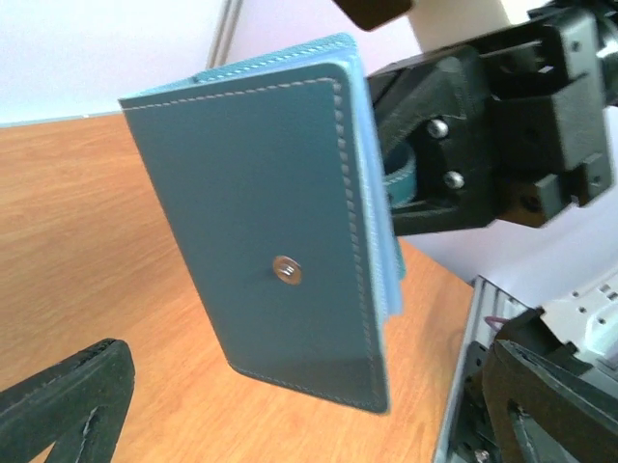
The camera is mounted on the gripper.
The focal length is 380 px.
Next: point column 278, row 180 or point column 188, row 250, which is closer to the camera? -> Point column 278, row 180
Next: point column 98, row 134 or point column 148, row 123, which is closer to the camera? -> Point column 148, row 123
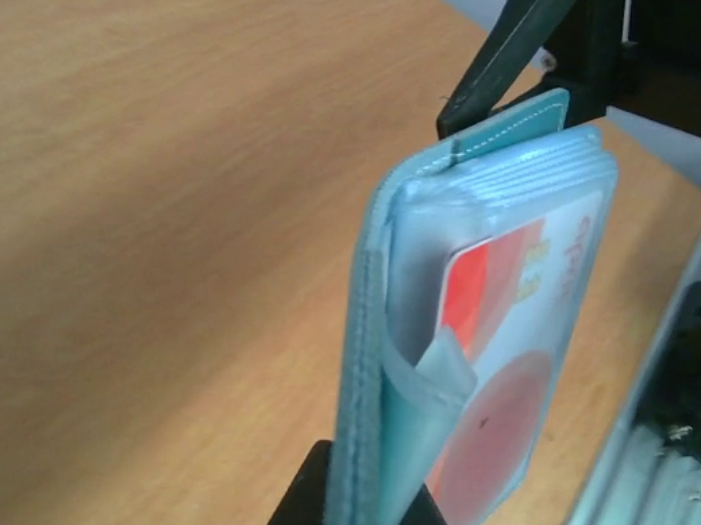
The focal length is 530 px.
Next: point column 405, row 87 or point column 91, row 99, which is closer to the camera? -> Point column 91, row 99
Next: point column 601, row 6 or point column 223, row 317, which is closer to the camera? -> Point column 601, row 6
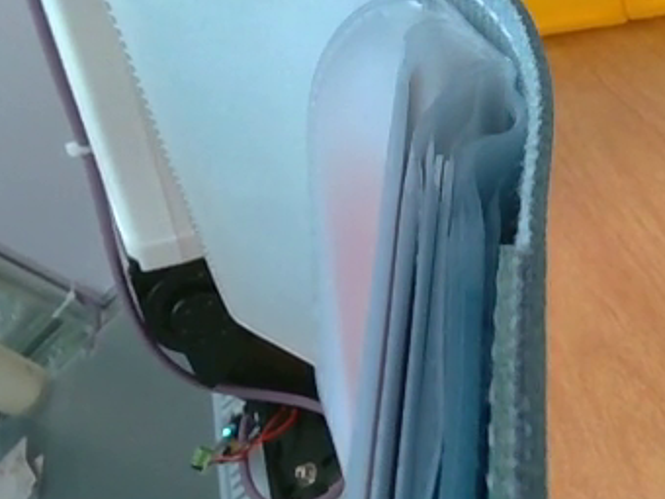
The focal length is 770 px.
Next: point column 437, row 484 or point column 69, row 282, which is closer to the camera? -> Point column 437, row 484
